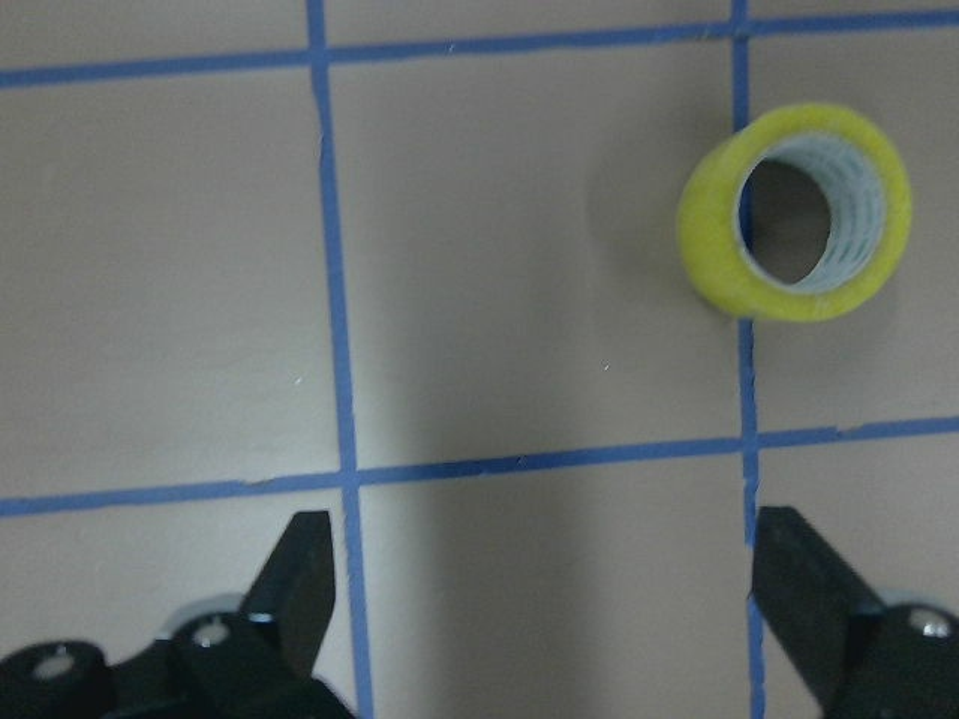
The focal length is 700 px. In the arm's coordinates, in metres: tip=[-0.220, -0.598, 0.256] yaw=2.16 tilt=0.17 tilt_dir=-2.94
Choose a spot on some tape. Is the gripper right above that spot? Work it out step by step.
Tape: at (830, 143)
Spot straight below the gripper: (494, 401)
Error right in the image ≈ 0.177 m
Error up in the image ≈ 0.138 m
Image right, in the arm's axes = (cos(yaw), sin(yaw)) = (cos(2.16), sin(2.16)) = (-0.556, 0.831)
Image up, in the arm's axes = (-sin(yaw), cos(yaw)) = (-0.831, -0.556)
Move = error right * image right + error up * image up = 0.177 * (-0.556, 0.831) + 0.138 * (-0.831, -0.556) = (-0.213, 0.070) m
New position = tip + move = (-0.220, -0.598) + (-0.213, 0.070) = (-0.433, -0.528) m
Length of the move = sqrt((-0.213)^2 + 0.070^2) = 0.224 m
Lined up (within 0.02 m)? 0.224 >= 0.02, so no
